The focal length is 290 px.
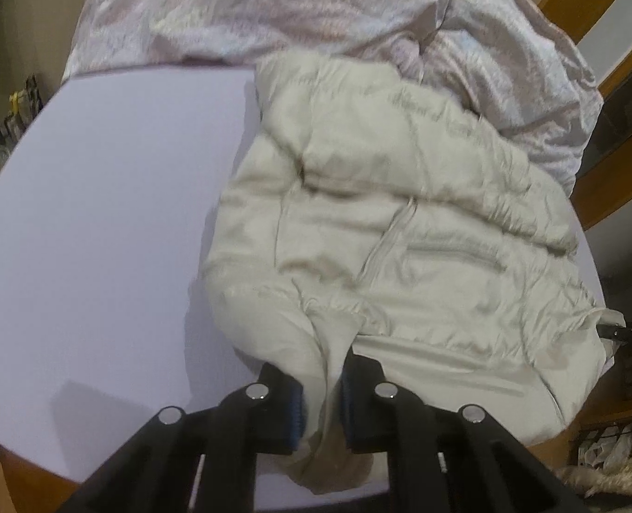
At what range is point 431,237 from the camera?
0.736 ft

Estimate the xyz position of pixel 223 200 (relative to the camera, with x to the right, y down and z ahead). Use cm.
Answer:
(-6.5, -4.0, 19.1)

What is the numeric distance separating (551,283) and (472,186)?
0.165 m

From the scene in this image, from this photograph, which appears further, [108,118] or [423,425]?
[108,118]

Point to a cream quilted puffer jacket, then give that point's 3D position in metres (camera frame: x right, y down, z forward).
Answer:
[393, 223], at (0.062, -0.027, 0.222)

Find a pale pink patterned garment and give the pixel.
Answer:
(323, 10)

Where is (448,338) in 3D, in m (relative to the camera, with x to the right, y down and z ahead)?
(0.091, 0.056, 0.175)

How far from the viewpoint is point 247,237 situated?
17.6cm

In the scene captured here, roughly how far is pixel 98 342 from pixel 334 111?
0.262 m

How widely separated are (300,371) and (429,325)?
12.2cm

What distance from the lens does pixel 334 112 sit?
22.7 centimetres

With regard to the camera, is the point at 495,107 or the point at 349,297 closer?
the point at 349,297

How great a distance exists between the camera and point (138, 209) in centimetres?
20.3

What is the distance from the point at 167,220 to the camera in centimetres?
20.8

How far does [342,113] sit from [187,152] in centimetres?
14.9

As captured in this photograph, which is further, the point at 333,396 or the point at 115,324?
the point at 115,324

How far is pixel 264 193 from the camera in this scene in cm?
20.5

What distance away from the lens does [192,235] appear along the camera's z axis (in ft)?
0.689

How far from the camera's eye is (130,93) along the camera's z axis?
25.7 centimetres
